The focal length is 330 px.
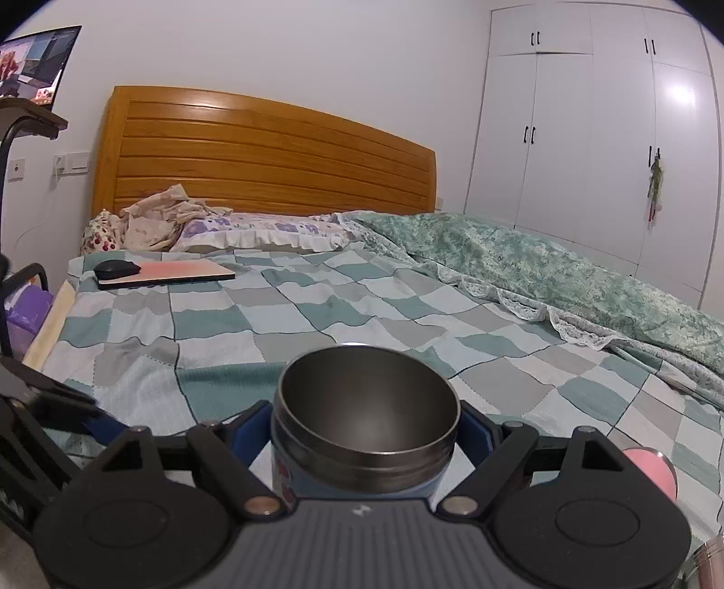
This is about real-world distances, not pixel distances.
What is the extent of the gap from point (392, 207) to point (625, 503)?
1.79m

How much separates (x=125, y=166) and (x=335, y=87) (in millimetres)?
1041

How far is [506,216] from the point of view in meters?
1.96

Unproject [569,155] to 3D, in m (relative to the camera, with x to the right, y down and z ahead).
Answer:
(1.230, -1.029, 1.527)

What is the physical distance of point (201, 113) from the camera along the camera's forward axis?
3.233ft

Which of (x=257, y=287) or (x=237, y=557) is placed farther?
(x=257, y=287)

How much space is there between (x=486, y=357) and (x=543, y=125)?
2015mm

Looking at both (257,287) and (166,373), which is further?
(257,287)

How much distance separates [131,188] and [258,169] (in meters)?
0.52

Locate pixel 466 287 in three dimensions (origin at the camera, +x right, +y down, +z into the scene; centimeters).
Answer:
(25.0, -9.9, 77.9)

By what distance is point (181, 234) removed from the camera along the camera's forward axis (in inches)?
31.76

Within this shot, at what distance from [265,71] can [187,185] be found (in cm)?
64.5

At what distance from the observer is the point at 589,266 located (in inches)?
30.60

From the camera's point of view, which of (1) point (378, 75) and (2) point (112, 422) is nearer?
(2) point (112, 422)

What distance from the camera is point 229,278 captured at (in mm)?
626

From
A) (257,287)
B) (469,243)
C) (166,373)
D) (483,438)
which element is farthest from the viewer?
(469,243)

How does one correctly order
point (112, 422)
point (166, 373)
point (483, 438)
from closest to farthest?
point (483, 438) → point (112, 422) → point (166, 373)

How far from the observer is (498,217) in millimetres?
2009

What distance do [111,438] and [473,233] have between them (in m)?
1.08

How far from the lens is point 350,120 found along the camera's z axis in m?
1.46

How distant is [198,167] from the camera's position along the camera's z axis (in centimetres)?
105.4

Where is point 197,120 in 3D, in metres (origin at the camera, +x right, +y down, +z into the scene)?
(-0.630, -0.792, 0.985)

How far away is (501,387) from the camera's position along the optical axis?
0.38 meters
